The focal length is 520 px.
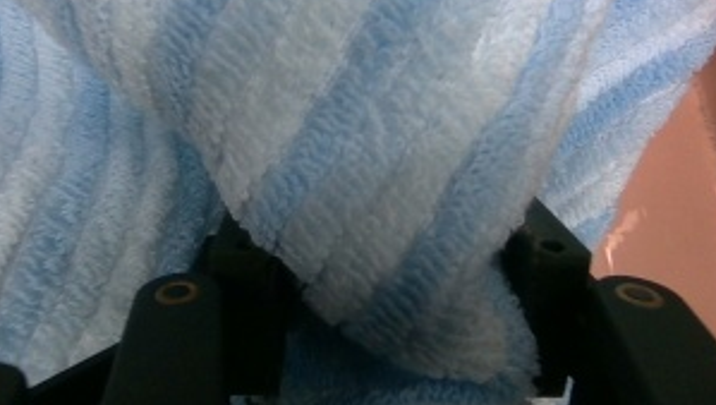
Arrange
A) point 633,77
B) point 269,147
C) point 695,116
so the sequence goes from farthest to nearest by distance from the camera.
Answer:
point 695,116 → point 633,77 → point 269,147

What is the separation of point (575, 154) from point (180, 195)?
0.252ft

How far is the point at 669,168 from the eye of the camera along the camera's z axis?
0.129m

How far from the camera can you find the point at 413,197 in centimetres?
7.9

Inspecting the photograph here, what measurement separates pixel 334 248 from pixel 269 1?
47 mm

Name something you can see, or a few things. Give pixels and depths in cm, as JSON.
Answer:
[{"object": "cloth", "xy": [398, 200], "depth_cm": 7.9}]

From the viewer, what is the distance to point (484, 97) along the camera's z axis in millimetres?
79

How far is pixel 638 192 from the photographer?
0.421 ft

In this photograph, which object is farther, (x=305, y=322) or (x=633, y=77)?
(x=633, y=77)

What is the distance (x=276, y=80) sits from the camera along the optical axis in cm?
9.5

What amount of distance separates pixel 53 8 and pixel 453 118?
0.068m

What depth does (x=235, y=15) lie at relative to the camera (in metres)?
0.094

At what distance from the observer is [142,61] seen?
94 mm

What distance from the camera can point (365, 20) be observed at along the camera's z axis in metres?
0.092

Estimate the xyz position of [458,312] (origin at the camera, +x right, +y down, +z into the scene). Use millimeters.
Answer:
(15, 17, 81)

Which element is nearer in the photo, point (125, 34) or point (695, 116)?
point (125, 34)

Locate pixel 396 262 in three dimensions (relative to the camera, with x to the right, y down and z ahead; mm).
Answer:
(6, 9, 80)
